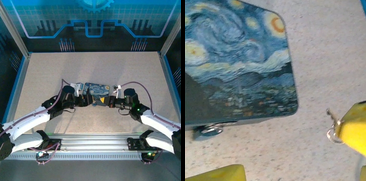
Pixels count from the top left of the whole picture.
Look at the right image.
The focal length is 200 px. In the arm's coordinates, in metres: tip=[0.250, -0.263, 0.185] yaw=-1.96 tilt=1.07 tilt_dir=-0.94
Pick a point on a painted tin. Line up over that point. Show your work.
Painted tin: pixel (216, 53)
Spot straight below the gripper: (188, 176)
Offset right in the image ≈ -0.018 m (measured in the arm's xy plane; from this camera angle, the point appears right of the landing spot)
Offset up in the image ≈ 0.105 m
Image right, in the arm's axes = (cos(yaw), sin(yaw)) = (cos(-1.96), sin(-1.96)) = (-0.379, -0.925)
Image up, in the arm's axes = (-sin(yaw), cos(yaw)) = (0.925, -0.379)
Move = offset right × image right + offset up × image up = -0.018 × (-0.379, -0.925) + 0.105 × (0.925, -0.379) = (0.104, -0.023) m
New position = tip + move = (0.250, -0.263) + (0.104, -0.023) = (0.354, -0.286) m
Distance to move = √(0.104² + (-0.023)²) = 0.107 m
Lined up before moving (within 0.02 m)? 0.107 ≥ 0.02, so no
